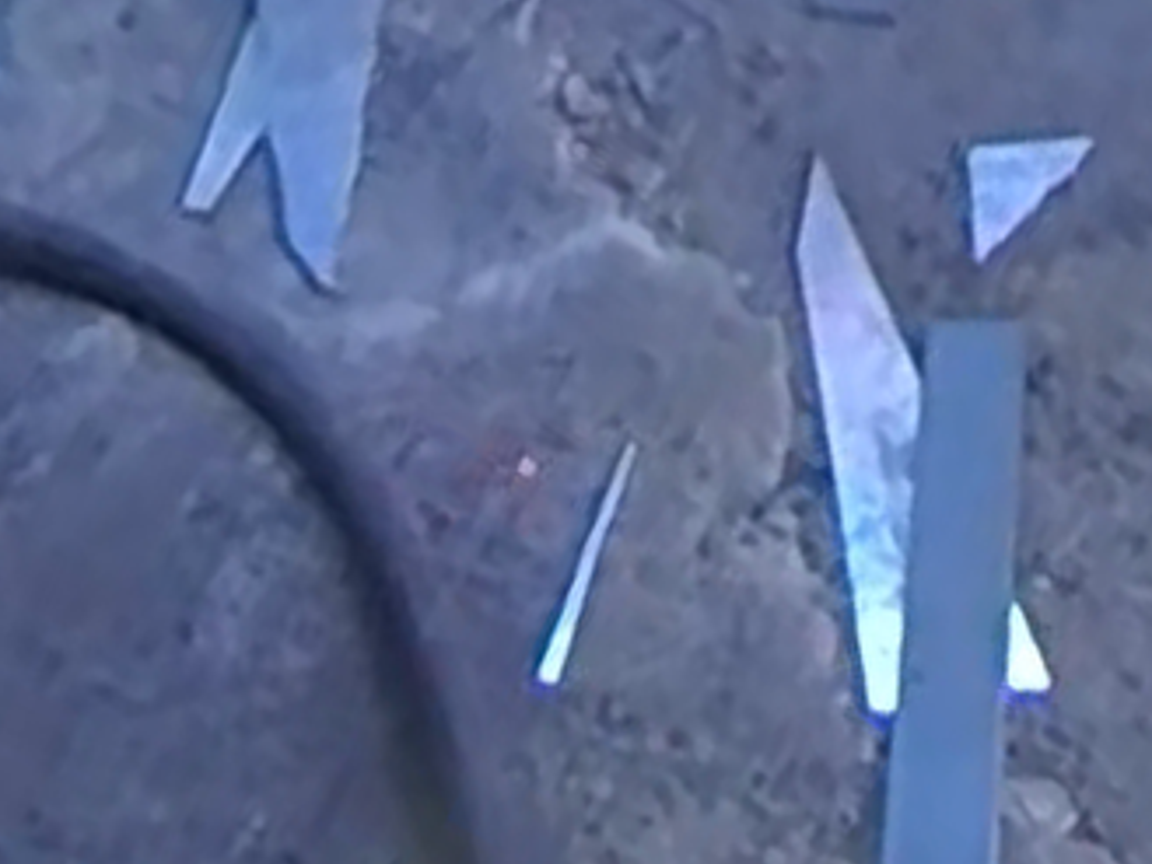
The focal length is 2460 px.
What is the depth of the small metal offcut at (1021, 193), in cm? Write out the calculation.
Edges: (971, 258), (1091, 140)
Physical size ≈ 4.1 cm
Size in the image = √((1091 − 971)² + (258 − 140)²) = 168 px
Depth = focal length × physical size ÷ size in the image = 2460 × 4.1 ÷ 168 = 60.0 cm
